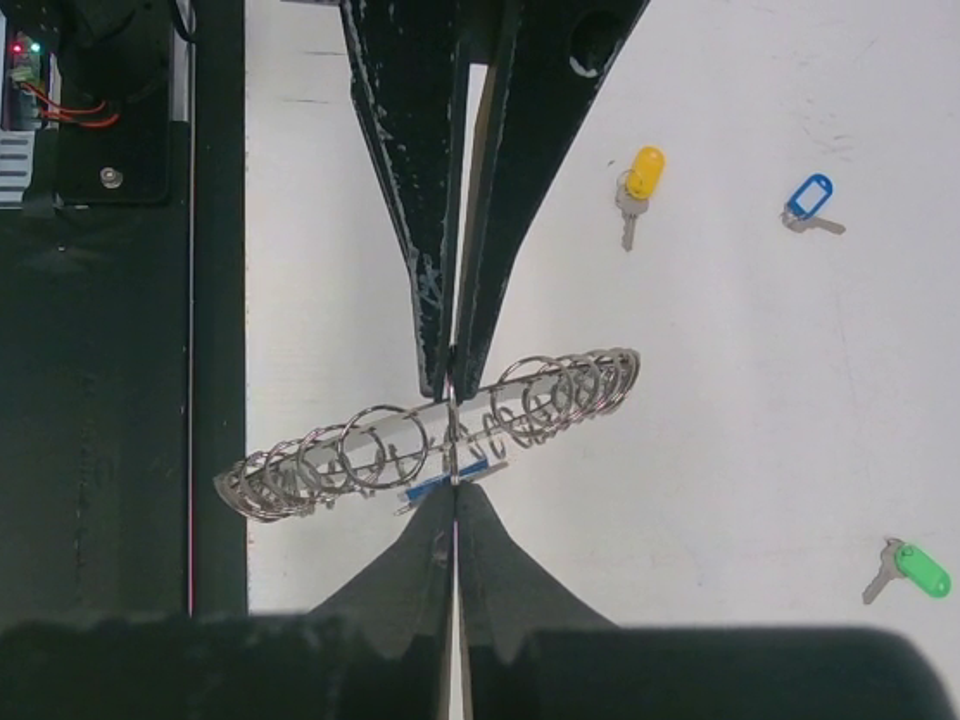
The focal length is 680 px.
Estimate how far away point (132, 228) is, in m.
0.444
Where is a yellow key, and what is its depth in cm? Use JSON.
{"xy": [644, 173], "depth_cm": 50.5}
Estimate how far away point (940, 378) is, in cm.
52.1
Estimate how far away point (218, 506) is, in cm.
42.5
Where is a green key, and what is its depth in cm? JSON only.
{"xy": [917, 565], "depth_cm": 48.1}
